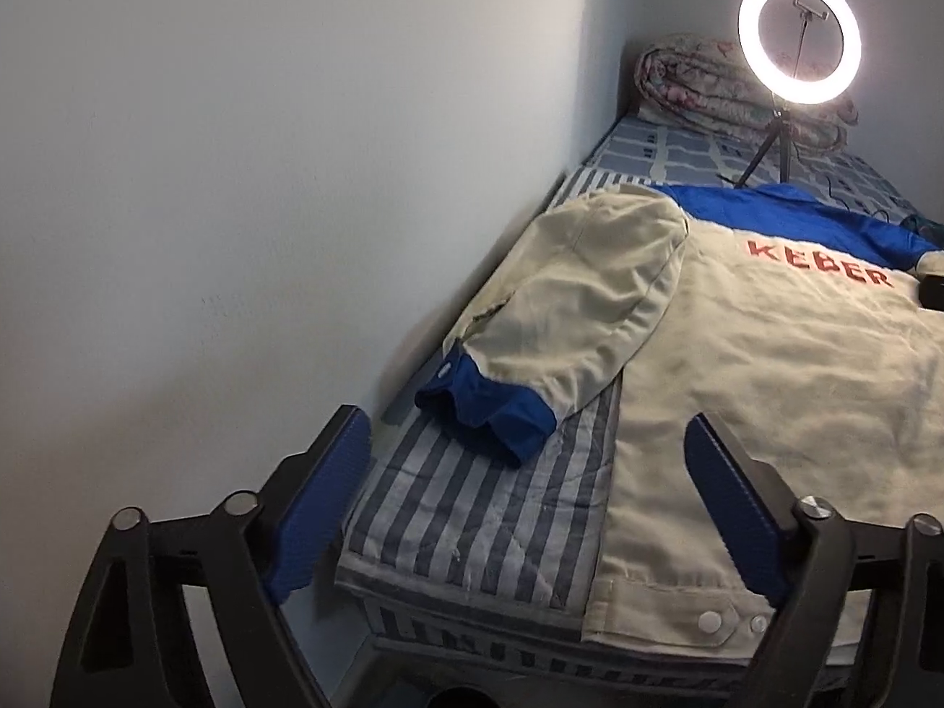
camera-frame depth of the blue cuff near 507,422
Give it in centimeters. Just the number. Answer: 31
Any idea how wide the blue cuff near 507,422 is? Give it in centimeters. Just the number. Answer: 6
